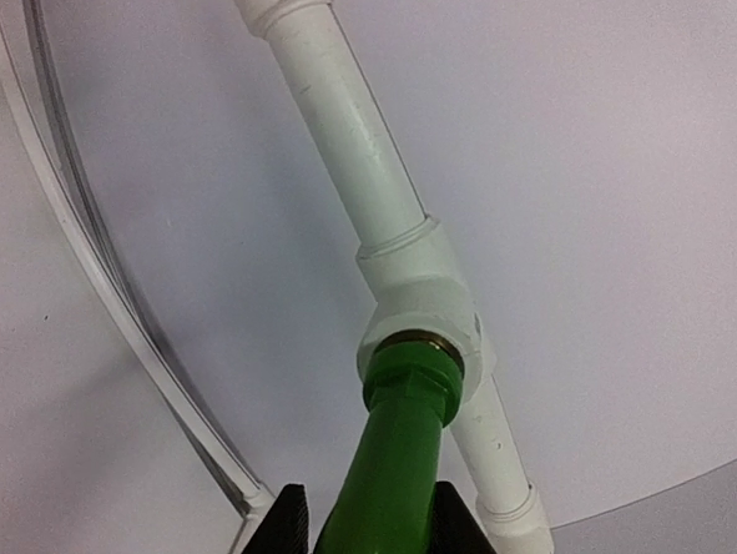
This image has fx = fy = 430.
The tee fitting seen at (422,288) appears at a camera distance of 13 cm.
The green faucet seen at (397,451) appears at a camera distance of 9 cm.
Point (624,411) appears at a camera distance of 40 cm.
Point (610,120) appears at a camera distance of 34 cm.
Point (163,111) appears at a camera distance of 44 cm.
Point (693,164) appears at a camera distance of 33 cm.
